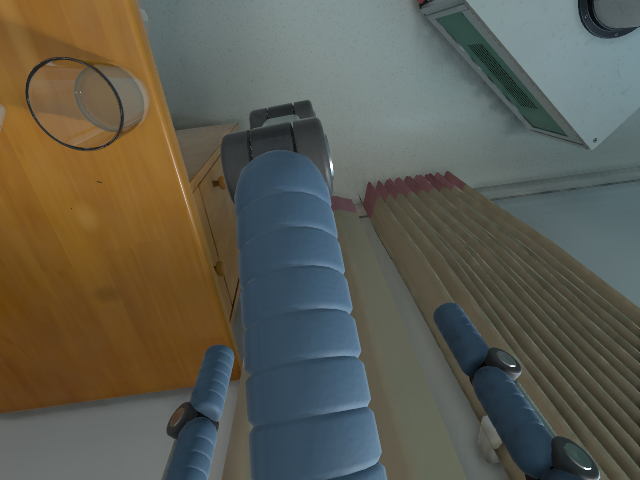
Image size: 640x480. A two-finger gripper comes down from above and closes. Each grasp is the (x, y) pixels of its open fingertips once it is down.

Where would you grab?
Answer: [[97, 52], [134, 138]]

